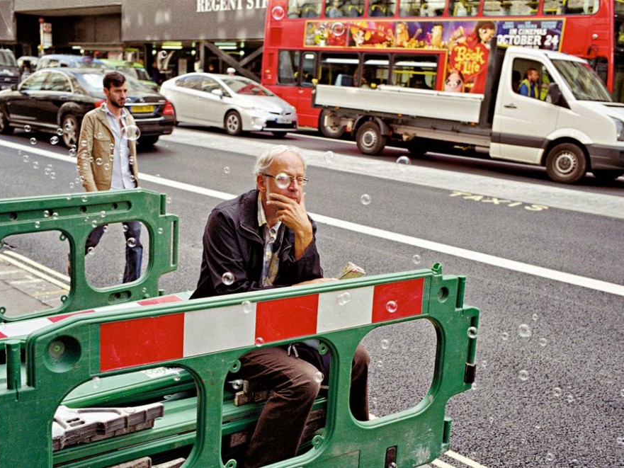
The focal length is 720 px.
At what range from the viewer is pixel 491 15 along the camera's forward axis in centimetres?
1431

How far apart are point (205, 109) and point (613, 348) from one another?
12588mm

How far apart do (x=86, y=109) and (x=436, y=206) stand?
5368 millimetres

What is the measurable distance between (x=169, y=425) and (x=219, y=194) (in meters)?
7.78

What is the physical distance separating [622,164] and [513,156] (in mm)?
2112

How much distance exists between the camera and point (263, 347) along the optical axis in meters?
2.39

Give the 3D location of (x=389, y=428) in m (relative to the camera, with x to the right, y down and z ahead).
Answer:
(0.31, 0.78, 2.86)

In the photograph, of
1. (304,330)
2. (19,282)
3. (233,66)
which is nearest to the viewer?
(304,330)

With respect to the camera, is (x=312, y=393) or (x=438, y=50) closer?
(x=312, y=393)

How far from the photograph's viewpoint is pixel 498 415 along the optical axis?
4.05 m

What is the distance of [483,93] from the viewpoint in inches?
574

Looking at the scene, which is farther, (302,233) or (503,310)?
(503,310)

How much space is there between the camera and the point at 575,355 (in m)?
4.95

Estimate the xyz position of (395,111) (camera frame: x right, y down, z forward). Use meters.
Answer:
(1.80, -2.63, 15.42)

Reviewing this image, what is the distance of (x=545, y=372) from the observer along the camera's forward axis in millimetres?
4649

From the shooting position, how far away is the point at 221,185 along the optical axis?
11.0m

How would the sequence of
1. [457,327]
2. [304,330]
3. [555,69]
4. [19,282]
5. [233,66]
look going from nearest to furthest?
[304,330]
[457,327]
[19,282]
[233,66]
[555,69]

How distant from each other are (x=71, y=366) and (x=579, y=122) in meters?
12.8

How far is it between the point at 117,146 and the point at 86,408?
340 cm

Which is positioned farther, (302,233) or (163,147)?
(163,147)

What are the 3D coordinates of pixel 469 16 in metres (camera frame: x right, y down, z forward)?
(3.16, -4.37, 14.38)

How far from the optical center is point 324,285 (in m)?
2.50

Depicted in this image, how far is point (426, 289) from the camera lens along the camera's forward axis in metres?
2.79
